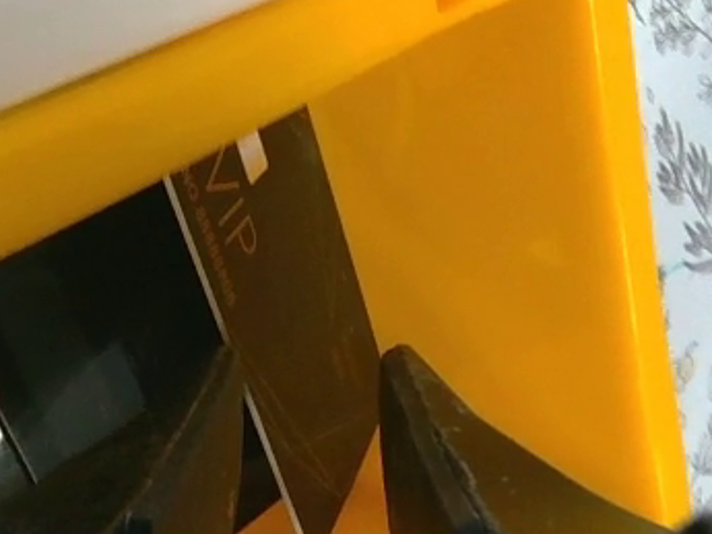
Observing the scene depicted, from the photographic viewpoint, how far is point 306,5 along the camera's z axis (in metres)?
0.093

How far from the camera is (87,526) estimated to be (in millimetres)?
74

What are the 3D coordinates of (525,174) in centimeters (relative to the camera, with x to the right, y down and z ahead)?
(2.9, -1.6, 15.8)

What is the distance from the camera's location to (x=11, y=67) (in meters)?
0.075

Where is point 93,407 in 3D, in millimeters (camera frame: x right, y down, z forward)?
(-50, 27, 168)

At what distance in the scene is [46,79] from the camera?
0.077 metres

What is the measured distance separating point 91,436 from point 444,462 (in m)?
0.097

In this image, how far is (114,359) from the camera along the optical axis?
17.0 centimetres

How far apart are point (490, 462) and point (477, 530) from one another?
0.069ft

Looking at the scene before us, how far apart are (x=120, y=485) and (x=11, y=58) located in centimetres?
4.1

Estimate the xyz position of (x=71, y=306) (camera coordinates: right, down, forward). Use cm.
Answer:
(-5.3, 0.7, 16.2)

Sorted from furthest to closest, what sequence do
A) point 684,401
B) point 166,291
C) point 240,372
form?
point 684,401 > point 166,291 > point 240,372

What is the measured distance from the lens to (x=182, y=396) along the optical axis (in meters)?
0.115

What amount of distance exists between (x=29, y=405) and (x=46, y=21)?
0.101 m

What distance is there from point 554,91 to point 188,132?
77 millimetres

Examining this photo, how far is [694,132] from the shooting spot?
0.980 ft

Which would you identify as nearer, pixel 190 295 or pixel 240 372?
pixel 240 372

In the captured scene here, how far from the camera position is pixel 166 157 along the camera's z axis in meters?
0.086

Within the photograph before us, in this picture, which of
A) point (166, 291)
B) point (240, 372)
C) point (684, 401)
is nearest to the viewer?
point (240, 372)

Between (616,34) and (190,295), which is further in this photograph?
(190,295)

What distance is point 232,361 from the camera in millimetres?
137

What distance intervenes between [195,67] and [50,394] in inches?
3.82
